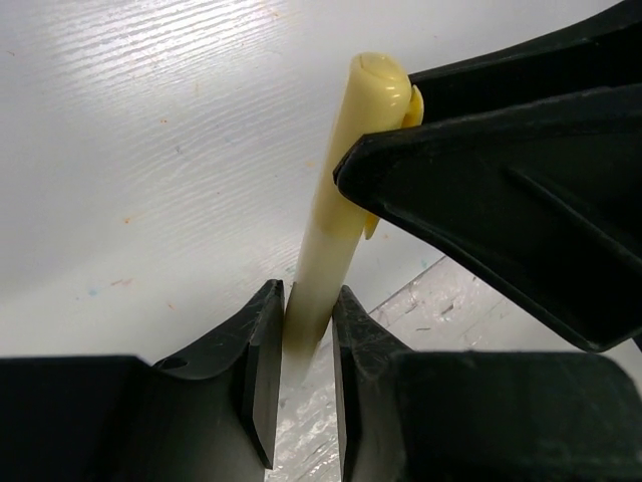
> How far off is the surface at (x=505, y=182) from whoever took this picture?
8.5 centimetres.
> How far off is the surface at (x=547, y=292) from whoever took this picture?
10.0 centimetres.
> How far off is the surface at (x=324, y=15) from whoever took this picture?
30.7 centimetres.
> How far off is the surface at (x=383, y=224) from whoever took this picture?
35.4 centimetres.
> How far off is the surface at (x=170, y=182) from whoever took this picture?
25.8 centimetres.
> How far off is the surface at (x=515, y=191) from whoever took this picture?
8.5 centimetres.
